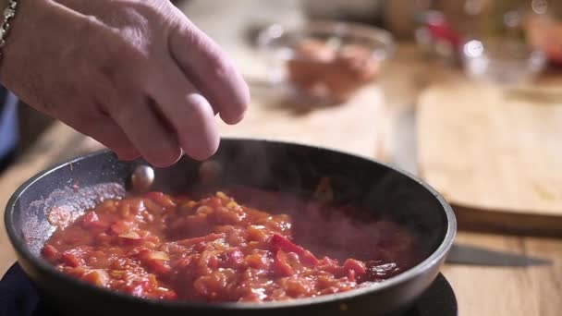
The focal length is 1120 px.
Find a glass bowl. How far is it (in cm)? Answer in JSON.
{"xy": [324, 57], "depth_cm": 124.8}
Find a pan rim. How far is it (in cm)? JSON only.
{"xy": [240, 307], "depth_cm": 58.4}
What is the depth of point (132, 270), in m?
0.677
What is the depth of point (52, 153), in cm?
104.5
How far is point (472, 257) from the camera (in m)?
0.870
